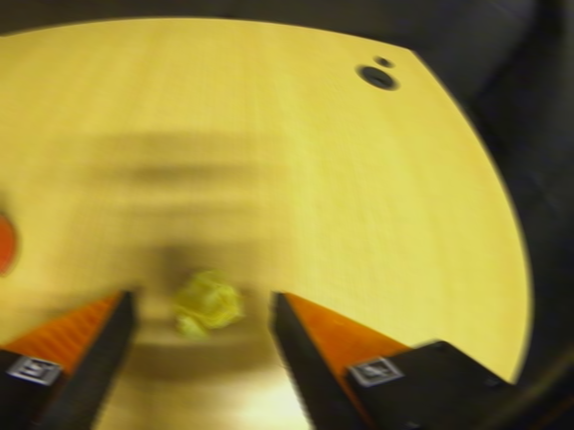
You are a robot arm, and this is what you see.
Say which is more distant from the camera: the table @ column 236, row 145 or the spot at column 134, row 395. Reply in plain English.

The table @ column 236, row 145 lies farther out.

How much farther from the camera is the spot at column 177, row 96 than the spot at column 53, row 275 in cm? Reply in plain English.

The spot at column 177, row 96 sits 9.8 cm further back.

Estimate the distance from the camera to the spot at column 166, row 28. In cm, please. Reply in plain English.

Looks like 30.0 cm.

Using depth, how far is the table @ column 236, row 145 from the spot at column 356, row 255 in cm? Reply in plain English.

About 13.1 cm, straight-line.

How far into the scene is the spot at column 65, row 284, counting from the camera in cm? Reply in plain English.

I'd estimate 13.6 cm.

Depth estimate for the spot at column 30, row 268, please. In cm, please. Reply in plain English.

Close to 13.2 cm.

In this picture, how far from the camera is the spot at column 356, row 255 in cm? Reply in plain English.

That's 19.9 cm.

